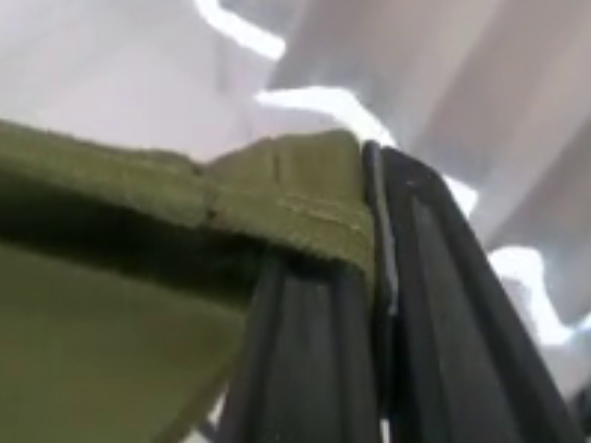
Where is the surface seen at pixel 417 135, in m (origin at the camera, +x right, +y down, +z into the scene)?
(0.189, -0.134, 1.517)

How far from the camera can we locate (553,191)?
139.6 centimetres

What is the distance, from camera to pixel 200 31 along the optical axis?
5.301 ft

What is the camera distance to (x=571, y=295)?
146.9cm

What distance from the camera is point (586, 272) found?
1438 mm

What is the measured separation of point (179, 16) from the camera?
5.327 feet

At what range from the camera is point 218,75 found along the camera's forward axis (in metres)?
1.569

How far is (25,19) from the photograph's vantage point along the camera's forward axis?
1.507m

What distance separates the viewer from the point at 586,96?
4.265ft

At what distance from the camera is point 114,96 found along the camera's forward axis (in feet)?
4.849
